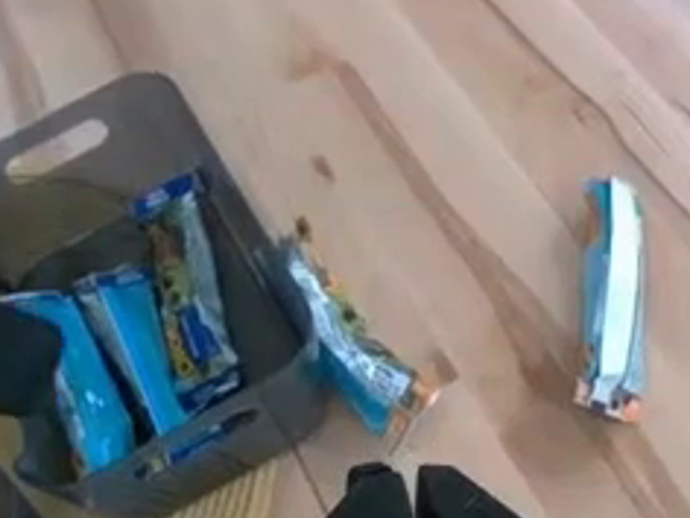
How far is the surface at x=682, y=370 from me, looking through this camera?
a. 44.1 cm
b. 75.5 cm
a.
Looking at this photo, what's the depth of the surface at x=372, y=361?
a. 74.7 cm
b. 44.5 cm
b.
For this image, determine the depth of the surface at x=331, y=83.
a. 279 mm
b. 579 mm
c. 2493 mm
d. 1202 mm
b.
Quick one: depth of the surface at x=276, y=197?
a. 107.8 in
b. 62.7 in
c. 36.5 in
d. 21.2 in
d.
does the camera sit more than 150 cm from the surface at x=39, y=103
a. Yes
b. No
b.
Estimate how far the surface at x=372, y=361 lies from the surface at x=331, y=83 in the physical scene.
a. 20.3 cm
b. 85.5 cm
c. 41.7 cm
a.
